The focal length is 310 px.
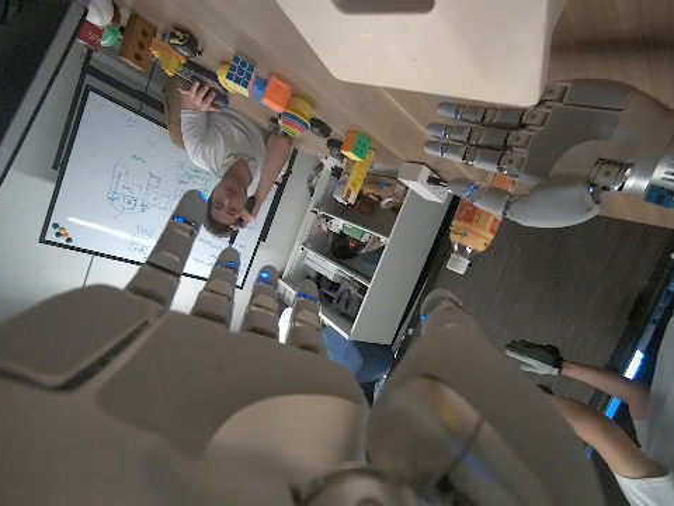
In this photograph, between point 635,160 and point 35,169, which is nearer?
point 635,160

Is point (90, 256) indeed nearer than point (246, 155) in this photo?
No

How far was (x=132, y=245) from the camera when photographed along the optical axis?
181.7 centimetres

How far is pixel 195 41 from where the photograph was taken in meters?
0.736

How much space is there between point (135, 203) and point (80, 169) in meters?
0.287

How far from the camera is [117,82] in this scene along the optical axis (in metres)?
1.549

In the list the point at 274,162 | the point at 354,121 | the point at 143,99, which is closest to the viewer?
the point at 354,121

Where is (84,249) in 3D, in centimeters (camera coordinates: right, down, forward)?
(-142.3, -1.8, 167.9)

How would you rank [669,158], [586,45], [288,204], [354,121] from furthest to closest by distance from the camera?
[288,204] → [354,121] → [586,45] → [669,158]

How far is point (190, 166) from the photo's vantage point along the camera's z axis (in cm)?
187.0

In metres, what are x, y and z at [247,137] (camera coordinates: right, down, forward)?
(-0.407, -0.483, 1.398)

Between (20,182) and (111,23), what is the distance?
1499 mm

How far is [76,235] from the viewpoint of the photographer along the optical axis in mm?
1636

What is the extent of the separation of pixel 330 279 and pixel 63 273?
5.702ft

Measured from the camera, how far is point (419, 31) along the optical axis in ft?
0.563

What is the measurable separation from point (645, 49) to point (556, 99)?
0.070m

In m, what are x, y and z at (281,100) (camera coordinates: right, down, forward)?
(-0.136, -0.340, 0.755)

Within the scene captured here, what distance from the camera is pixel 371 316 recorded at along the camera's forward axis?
6.476 feet

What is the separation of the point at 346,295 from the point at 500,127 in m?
2.027

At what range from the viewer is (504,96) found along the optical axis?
19.2cm

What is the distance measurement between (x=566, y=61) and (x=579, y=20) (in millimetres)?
52

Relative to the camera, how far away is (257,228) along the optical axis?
7.338ft

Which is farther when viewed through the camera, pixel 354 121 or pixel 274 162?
pixel 274 162
